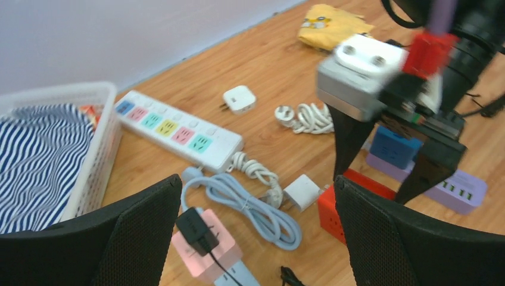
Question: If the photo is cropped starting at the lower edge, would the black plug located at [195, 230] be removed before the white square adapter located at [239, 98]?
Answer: yes

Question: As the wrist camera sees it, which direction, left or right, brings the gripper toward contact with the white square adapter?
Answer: left

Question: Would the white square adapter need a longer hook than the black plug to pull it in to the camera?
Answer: yes

